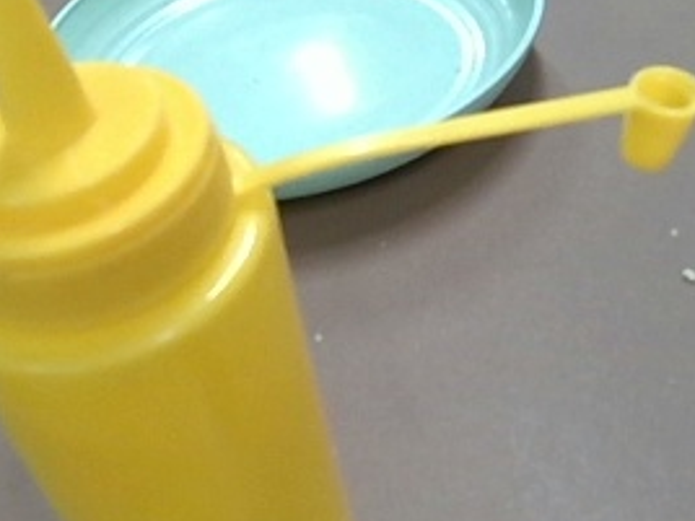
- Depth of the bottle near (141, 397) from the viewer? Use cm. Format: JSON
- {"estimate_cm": 12.1}
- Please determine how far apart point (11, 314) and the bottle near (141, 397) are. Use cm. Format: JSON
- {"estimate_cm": 1.9}
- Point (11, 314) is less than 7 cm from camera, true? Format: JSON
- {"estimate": false}
